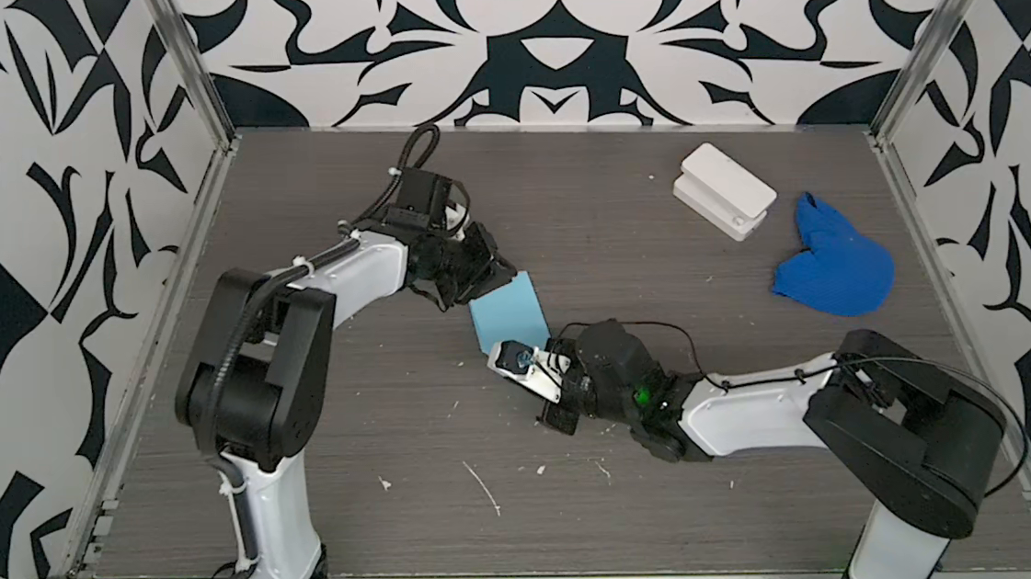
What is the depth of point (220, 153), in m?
1.282
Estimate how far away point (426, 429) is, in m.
0.898
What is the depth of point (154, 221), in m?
1.024
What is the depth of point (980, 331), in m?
1.039
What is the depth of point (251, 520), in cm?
57.7
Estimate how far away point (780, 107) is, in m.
1.258
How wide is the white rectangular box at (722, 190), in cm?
11.2
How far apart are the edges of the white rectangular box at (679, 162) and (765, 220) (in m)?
0.157
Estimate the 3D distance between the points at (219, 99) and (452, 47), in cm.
43.0
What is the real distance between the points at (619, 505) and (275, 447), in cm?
47.9
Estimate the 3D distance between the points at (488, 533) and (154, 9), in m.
0.885
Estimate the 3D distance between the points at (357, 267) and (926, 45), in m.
0.992
